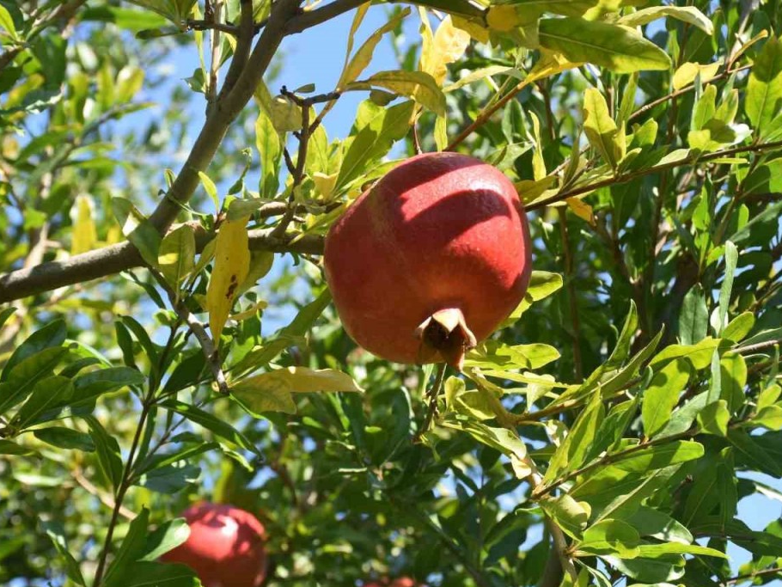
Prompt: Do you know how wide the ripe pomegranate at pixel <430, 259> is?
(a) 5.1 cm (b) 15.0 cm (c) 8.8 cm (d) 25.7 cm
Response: (c)

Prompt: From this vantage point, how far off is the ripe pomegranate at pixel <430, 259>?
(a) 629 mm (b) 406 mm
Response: (a)

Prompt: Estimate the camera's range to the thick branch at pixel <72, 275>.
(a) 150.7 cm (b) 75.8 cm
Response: (b)

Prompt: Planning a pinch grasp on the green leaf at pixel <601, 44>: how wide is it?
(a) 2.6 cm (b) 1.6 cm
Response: (b)

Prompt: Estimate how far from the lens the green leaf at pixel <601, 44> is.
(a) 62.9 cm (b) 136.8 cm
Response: (a)

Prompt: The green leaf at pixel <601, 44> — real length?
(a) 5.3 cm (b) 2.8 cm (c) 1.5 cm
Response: (a)

